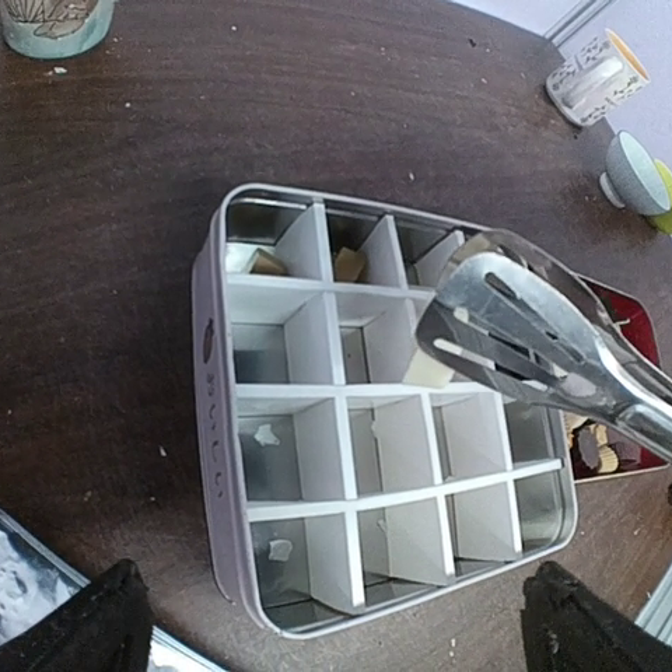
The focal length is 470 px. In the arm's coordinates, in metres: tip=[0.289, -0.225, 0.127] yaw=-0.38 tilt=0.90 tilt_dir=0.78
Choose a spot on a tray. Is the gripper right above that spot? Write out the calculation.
Tray: at (315, 451)
Where the gripper would land: (251, 567)
Error right in the picture ~ 0.033 m
Error up in the picture ~ 0.048 m
Picture right, in the arm's axes = (cos(yaw), sin(yaw)) = (cos(-0.38), sin(-0.38)) = (0.929, -0.371)
Picture up, in the arm's axes = (-sin(yaw), cos(yaw)) = (0.371, 0.929)
Move = error right * picture right + error up * picture up = 0.033 * (0.929, -0.371) + 0.048 * (0.371, 0.929) = (0.048, 0.032) m
Goal = tip + move = (0.289, -0.225) + (0.048, 0.032) = (0.337, -0.193) m
Length of the move = sqrt(0.048**2 + 0.032**2) = 0.058 m
Lined up (within 0.02 m)? 0.058 >= 0.02, so no
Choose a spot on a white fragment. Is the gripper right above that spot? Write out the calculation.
White fragment: at (282, 546)
Where the gripper would land: (251, 567)
Error right in the picture ~ 0.028 m
Error up in the picture ~ 0.006 m
Picture right, in the arm's axes = (cos(yaw), sin(yaw)) = (cos(-0.38), sin(-0.38)) = (0.929, -0.371)
Picture up, in the arm's axes = (-sin(yaw), cos(yaw)) = (0.371, 0.929)
Move = error right * picture right + error up * picture up = 0.028 * (0.929, -0.371) + 0.006 * (0.371, 0.929) = (0.028, -0.005) m
Goal = tip + move = (0.289, -0.225) + (0.028, -0.005) = (0.317, -0.230) m
Length of the move = sqrt(0.028**2 + (-0.005)**2) = 0.028 m
Lined up (within 0.02 m)? 0.028 >= 0.02, so no
